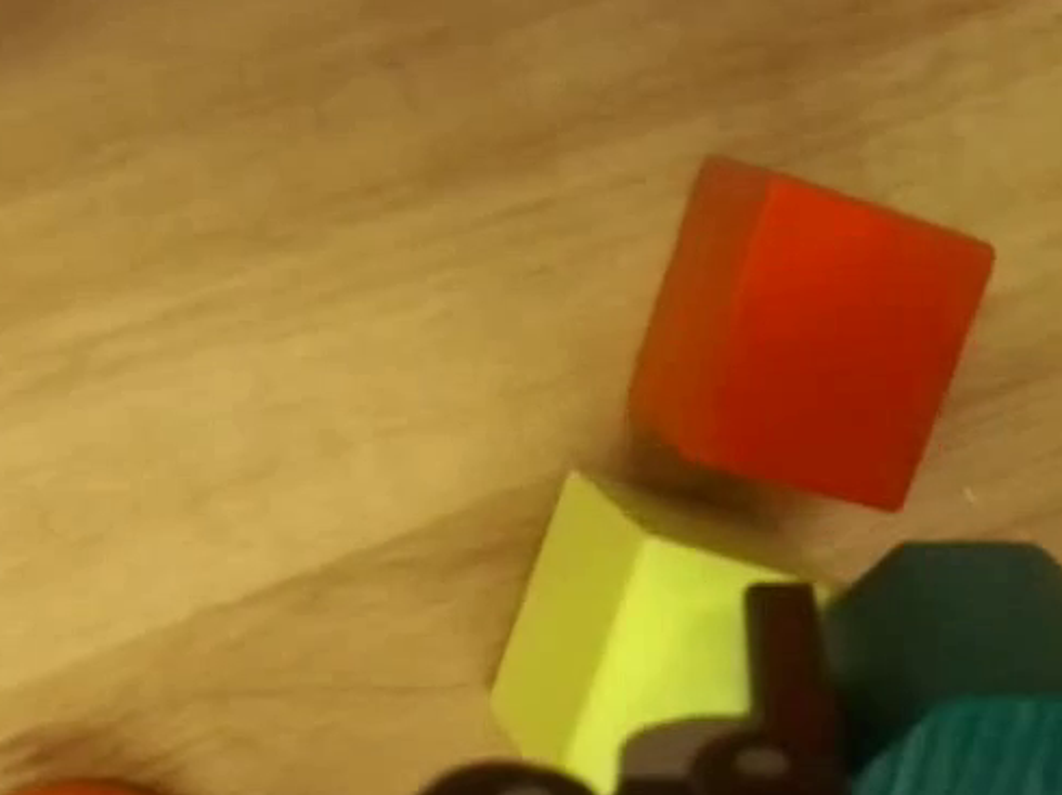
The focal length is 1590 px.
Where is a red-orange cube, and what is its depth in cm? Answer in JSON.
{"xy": [816, 297], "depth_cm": 17.3}
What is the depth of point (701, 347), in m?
0.180
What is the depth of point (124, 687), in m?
0.200
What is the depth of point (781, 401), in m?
0.177
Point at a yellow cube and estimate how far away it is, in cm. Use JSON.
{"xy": [623, 655], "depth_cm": 18.5}
